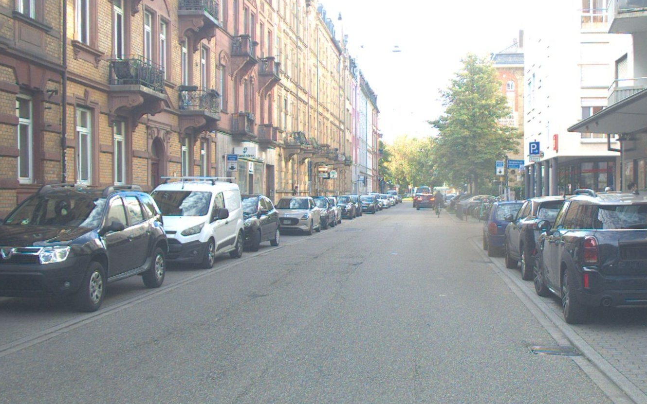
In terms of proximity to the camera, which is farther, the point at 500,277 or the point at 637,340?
the point at 500,277

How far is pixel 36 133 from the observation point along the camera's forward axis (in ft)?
64.9

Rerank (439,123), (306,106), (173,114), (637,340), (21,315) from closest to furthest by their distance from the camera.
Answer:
1. (637,340)
2. (21,315)
3. (173,114)
4. (306,106)
5. (439,123)

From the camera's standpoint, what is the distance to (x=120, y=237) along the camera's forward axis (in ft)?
38.3

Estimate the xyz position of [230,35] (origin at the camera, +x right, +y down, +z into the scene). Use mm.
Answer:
(-4359, -7443, 37220)

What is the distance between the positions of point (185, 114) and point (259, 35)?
1484cm

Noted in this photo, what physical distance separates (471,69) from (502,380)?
195 feet

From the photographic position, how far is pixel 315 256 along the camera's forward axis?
1924 cm

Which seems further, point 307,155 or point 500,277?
point 307,155

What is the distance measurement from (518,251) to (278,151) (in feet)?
113

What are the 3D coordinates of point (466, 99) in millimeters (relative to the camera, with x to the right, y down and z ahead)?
(11478, -7839, 62582)

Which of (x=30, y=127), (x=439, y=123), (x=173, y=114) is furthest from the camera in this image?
(x=439, y=123)

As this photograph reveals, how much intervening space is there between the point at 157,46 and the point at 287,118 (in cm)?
2548

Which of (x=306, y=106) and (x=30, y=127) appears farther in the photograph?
(x=306, y=106)

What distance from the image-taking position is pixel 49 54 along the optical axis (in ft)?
65.9

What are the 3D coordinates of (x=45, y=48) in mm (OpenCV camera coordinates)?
(-6793, -3578, 19723)

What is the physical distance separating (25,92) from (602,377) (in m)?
16.4

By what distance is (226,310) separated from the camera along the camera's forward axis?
1069 cm

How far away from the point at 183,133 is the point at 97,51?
310 inches

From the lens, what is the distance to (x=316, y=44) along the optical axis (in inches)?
2614

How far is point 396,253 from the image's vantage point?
796 inches

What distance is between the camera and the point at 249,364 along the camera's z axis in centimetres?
711

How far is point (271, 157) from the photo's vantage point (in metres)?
46.8
